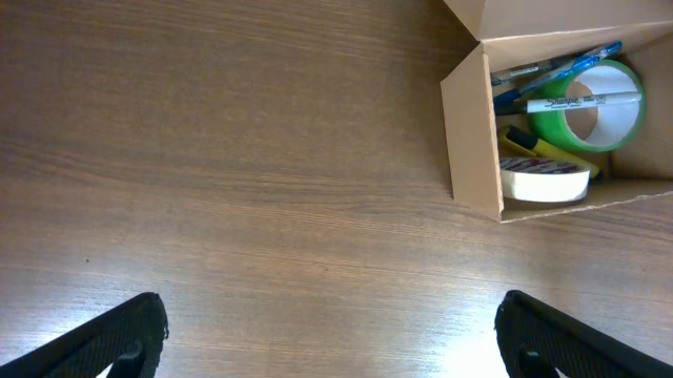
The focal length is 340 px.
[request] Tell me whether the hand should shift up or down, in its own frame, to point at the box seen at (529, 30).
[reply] In gripper coordinates, pointing straight at the box seen at (529, 30) requires the gripper to move up.
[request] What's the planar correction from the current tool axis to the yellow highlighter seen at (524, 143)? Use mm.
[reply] Aligning the claw with the yellow highlighter seen at (524, 143) in the gripper's frame takes 199 mm to the right and 43 mm down.
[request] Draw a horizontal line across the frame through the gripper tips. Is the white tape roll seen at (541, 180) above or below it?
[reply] The white tape roll seen at (541, 180) appears above the gripper tips in the frame.
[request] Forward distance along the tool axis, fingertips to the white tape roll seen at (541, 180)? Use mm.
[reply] Estimated 203 mm.
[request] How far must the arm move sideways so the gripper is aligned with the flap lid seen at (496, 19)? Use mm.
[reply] Close to 131 mm to the right.
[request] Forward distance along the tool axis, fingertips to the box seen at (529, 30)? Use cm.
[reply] 23.7 cm more.
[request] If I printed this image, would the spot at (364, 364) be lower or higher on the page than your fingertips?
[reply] The spot at (364, 364) is lower in the image.
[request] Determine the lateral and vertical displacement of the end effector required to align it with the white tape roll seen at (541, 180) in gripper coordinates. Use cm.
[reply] The in-plane displacement from the gripper axis to the white tape roll seen at (541, 180) amounts to 18.0 cm to the right and 5.2 cm down.
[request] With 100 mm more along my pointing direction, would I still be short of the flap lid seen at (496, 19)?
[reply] Yes
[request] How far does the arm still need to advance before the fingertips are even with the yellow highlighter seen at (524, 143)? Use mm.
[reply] The yellow highlighter seen at (524, 143): 277 mm.
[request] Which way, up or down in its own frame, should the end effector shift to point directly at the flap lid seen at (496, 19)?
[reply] In gripper coordinates, the vertical direction toward the flap lid seen at (496, 19) is up.
